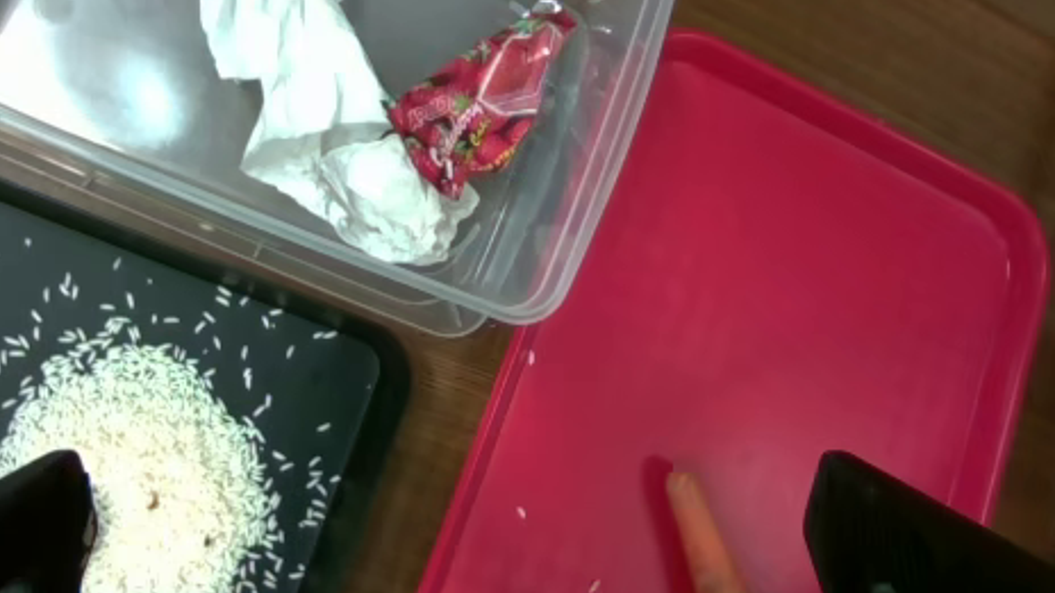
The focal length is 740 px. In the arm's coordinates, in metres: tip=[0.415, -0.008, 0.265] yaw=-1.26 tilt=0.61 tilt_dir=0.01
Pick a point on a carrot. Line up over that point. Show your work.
Carrot: at (719, 589)
Where the gripper would land: (337, 365)
Gap right in the picture ≈ 0.190 m
Gap up in the picture ≈ -0.110 m
Picture right, in the arm's axes = (cos(yaw), sin(yaw)) = (cos(-1.26), sin(-1.26)) = (0.306, -0.952)
Picture up, in the arm's axes = (-sin(yaw), cos(yaw)) = (0.952, 0.306)
Move = gap right × picture right + gap up × picture up = 0.190 × (0.306, -0.952) + (-0.110) × (0.952, 0.306) = (-0.047, -0.215) m
Target = tip + move = (0.415, -0.008) + (-0.047, -0.215) = (0.368, -0.223) m
Length of the move = √((-0.047)² + (-0.215)²) = 0.220 m
Lined up already (within 0.02 m)? 0.220 ≥ 0.02, so no
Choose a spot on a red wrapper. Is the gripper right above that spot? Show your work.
Red wrapper: at (462, 117)
Where the gripper would land: (337, 365)
Gap right in the picture ≈ 0.054 m
Gap up in the picture ≈ 0.119 m
Picture right, in the arm's axes = (cos(yaw), sin(yaw)) = (cos(-1.26), sin(-1.26)) = (0.306, -0.952)
Picture up, in the arm's axes = (-sin(yaw), cos(yaw)) = (0.952, 0.306)
Move = gap right × picture right + gap up × picture up = 0.054 × (0.306, -0.952) + 0.119 × (0.952, 0.306) = (0.130, -0.015) m
Target = tip + move = (0.415, -0.008) + (0.130, -0.015) = (0.545, -0.023) m
Length of the move = √(0.130² + (-0.015)²) = 0.131 m
Lined up (within 0.02 m)? 0.131 ≥ 0.02, so no
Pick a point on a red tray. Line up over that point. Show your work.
Red tray: at (796, 319)
Where the gripper would land: (337, 365)
Gap right in the picture ≈ 0.256 m
Gap up in the picture ≈ 0.025 m
Picture right, in the arm's axes = (cos(yaw), sin(yaw)) = (cos(-1.26), sin(-1.26)) = (0.306, -0.952)
Picture up, in the arm's axes = (-sin(yaw), cos(yaw)) = (0.952, 0.306)
Move = gap right × picture right + gap up × picture up = 0.256 × (0.306, -0.952) + 0.025 × (0.952, 0.306) = (0.102, -0.236) m
Target = tip + move = (0.415, -0.008) + (0.102, -0.236) = (0.517, -0.244) m
Length of the move = √(0.102² + (-0.236)²) = 0.257 m
Lined up already (within 0.02 m)? 0.257 ≥ 0.02, so no
